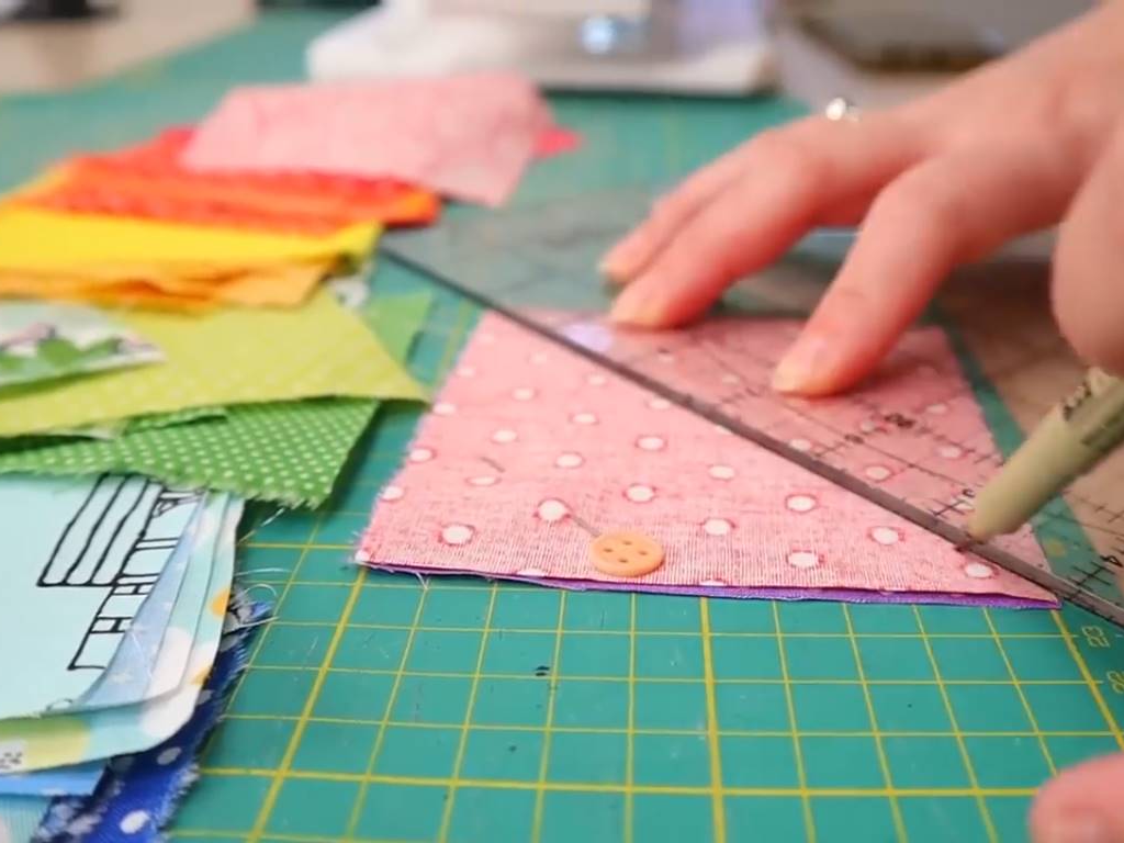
The beige marking pen has a depth from the camera of 203 mm.
The light blue printed fabric at <165, 620> has a depth from the camera of 201 mm.
The pink fabric scrap at <676, 475> has a depth from the camera of 241 mm.
The spot at pixel <561, 465> has a depth from the camera of 243 mm.
The spot at pixel <965, 723> has a depth from the camera of 194 mm.
